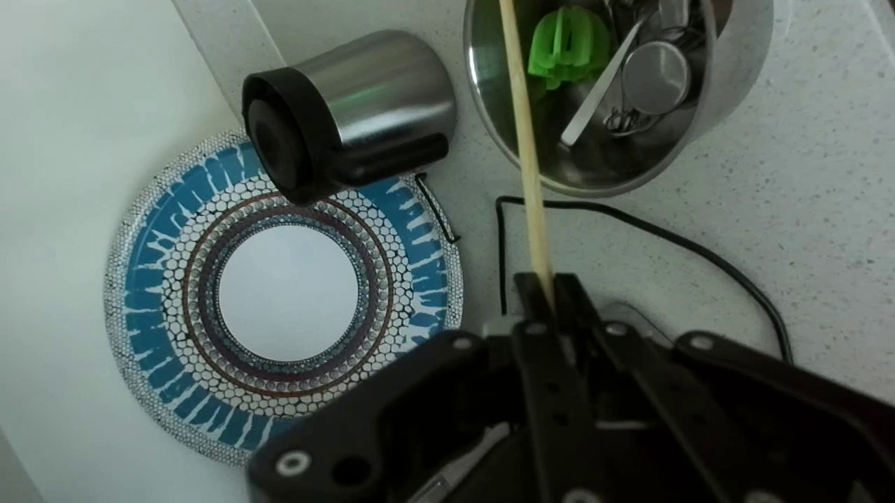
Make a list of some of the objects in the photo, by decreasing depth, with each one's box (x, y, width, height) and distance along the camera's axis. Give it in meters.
1. blue patterned round plate: [105, 132, 357, 333]; 0.622 m
2. silver utensil handle: [561, 17, 85, 130]; 0.378 m
3. green plastic utensil: [528, 6, 82, 84]; 0.367 m
4. metal measuring cup: [622, 0, 84, 117]; 0.317 m
5. stainless steel utensil container: [464, 0, 309, 197]; 0.271 m

